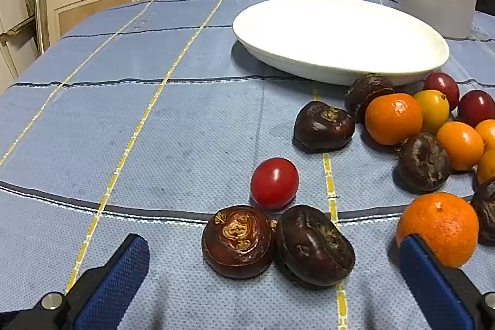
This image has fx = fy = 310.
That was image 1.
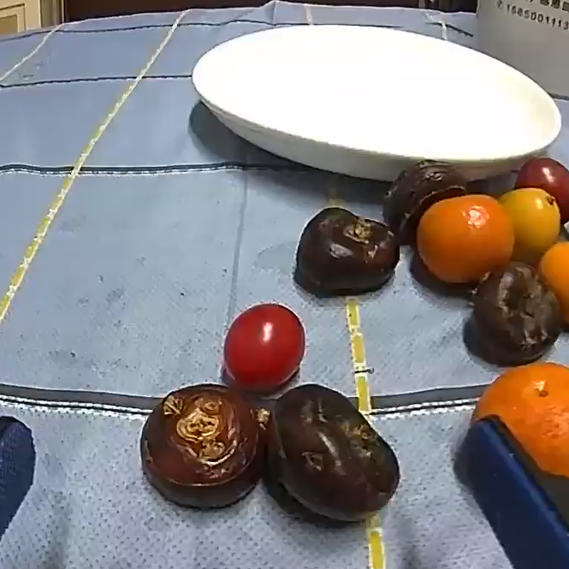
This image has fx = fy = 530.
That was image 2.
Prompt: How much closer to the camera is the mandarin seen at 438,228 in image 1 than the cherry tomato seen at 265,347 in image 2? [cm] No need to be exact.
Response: 5 centimetres

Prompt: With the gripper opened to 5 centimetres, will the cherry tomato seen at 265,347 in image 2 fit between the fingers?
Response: yes

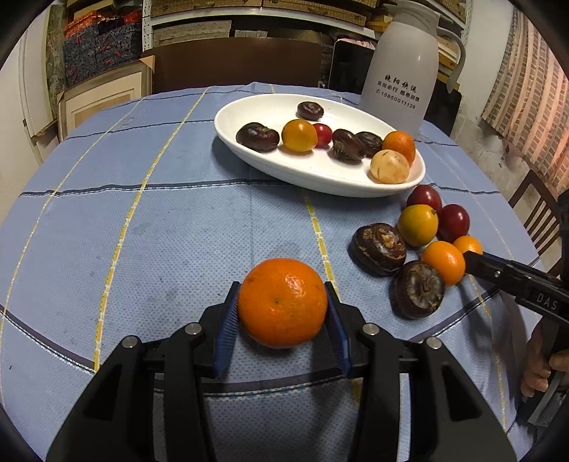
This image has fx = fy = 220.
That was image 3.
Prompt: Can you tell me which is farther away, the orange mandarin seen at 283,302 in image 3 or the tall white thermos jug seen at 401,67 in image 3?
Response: the tall white thermos jug

